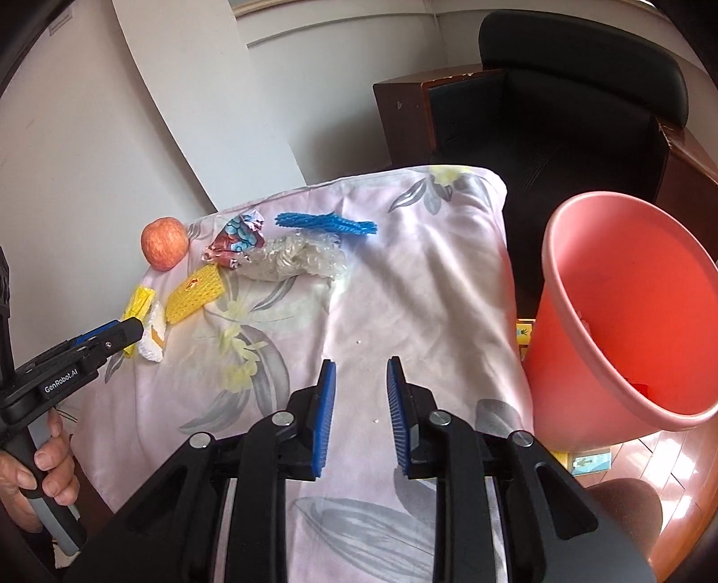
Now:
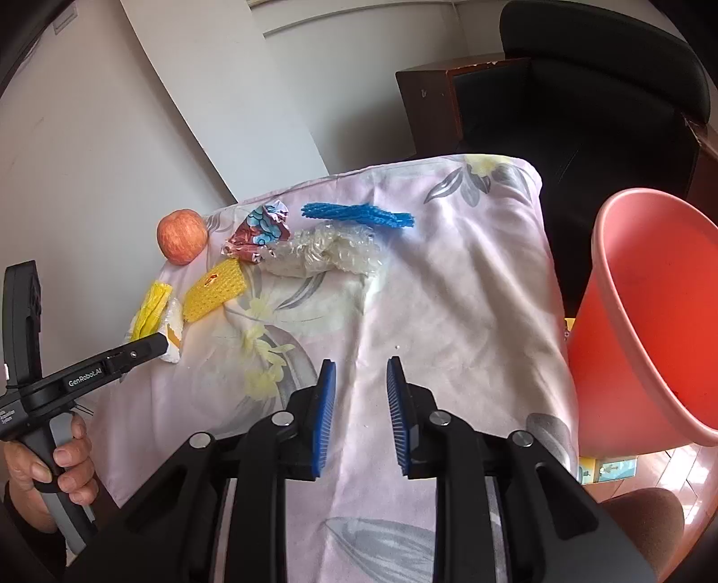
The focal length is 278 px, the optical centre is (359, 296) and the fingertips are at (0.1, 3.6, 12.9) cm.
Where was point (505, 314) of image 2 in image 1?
[456, 310]
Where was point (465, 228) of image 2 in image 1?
[424, 234]
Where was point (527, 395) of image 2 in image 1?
[476, 383]
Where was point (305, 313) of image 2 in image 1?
[277, 313]
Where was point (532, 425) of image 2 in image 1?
[482, 410]
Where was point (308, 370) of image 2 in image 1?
[279, 364]
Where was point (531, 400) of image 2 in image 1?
[481, 387]
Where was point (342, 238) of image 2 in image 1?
[310, 245]
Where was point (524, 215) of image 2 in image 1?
[481, 220]
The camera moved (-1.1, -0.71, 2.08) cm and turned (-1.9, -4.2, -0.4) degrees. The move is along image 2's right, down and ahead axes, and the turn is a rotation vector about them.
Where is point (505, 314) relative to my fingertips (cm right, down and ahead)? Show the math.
Match in image 1: (456, 310)
Lens distortion: too large to triangulate
Depth by eye ≈ 15.6 cm
Right of the camera ≈ 9.1 cm
Down from the camera ≈ 1.2 cm
From the fingertips = (right, down, depth) − fingertips = (9.1, 1.2, 15.6) − (0.1, 3.6, 12.9) = (9.0, -2.4, 2.7) cm
If I closed now, would that point be between the fingertips? no
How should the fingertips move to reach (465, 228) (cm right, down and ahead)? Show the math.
Match in image 1: (424, 234)
Lens distortion: too large to triangulate
Depth by eye ≈ 21.2 cm
Right of the camera ≈ 8.7 cm
Down from the camera ≈ -5.6 cm
From the fingertips = (right, down, depth) − fingertips = (8.7, -5.6, 21.2) − (0.1, 3.6, 12.9) = (8.6, -9.2, 8.3) cm
If I closed now, would that point be between the fingertips? no
